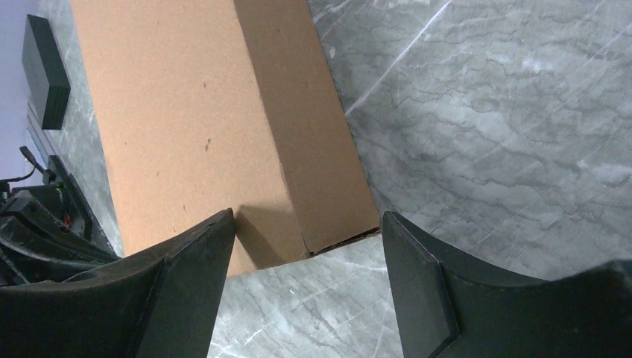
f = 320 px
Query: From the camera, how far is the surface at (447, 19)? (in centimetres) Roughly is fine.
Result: From the viewpoint of this photo, the surface at (447, 19) is 14 cm away.
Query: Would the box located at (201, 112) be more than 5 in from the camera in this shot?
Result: yes
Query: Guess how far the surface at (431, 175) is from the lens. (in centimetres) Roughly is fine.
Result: The surface at (431, 175) has a depth from the camera of 15 cm.
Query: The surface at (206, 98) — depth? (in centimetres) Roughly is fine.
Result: Along the camera's viewing axis, the surface at (206, 98) is 16 cm out.
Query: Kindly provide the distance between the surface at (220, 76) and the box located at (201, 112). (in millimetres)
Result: A string stretched from the surface at (220, 76) to the box located at (201, 112) would measure 22 mm.
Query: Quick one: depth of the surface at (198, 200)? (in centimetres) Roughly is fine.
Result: The distance between the lens and the surface at (198, 200) is 17 cm.
